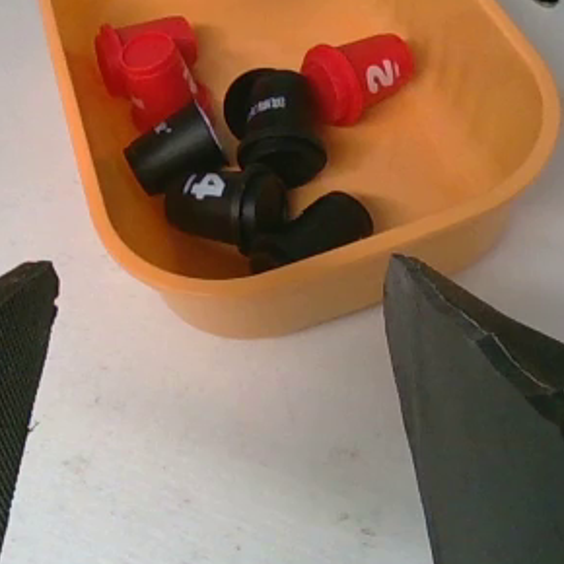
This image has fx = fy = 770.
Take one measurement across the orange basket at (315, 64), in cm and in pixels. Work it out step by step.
Real size ≈ 16.2 cm
Edges: (74, 145), (497, 4)
Size in the image = √((497 − 74)² + (145 − 4)²) = 446 px
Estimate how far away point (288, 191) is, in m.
0.323
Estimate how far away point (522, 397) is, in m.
0.081
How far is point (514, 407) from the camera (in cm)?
8.4
